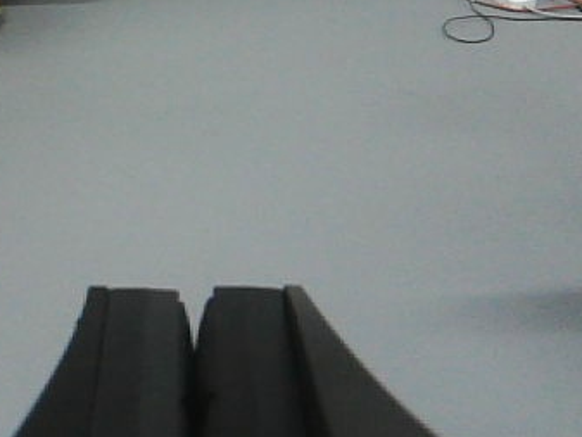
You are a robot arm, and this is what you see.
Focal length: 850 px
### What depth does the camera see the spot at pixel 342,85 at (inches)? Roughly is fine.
80

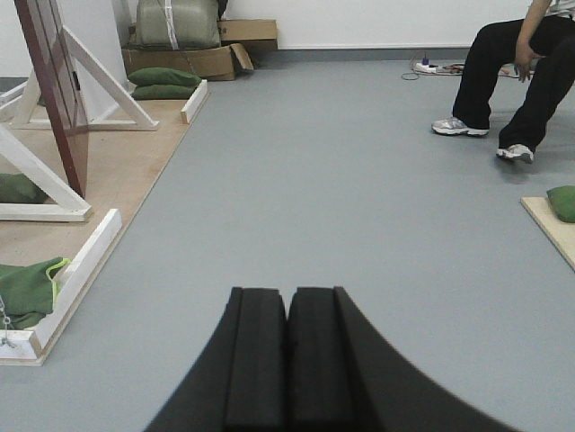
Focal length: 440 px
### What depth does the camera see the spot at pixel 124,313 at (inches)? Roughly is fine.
53

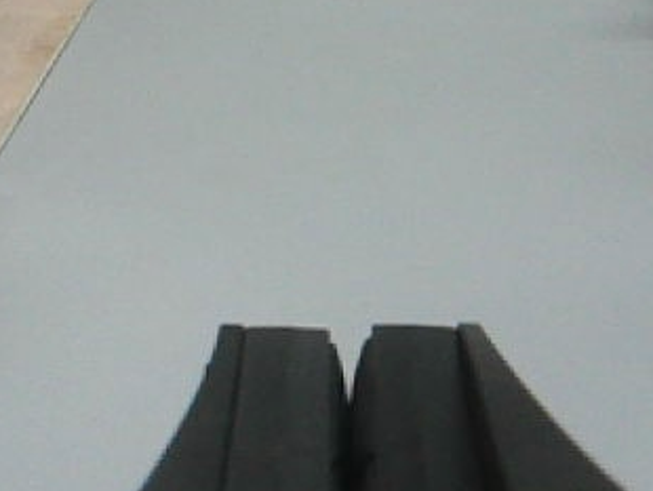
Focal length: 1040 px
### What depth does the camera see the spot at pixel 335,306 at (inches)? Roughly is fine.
59

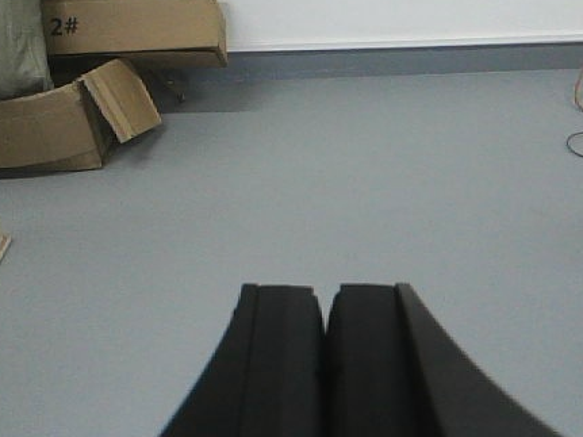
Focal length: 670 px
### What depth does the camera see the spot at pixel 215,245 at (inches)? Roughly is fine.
63

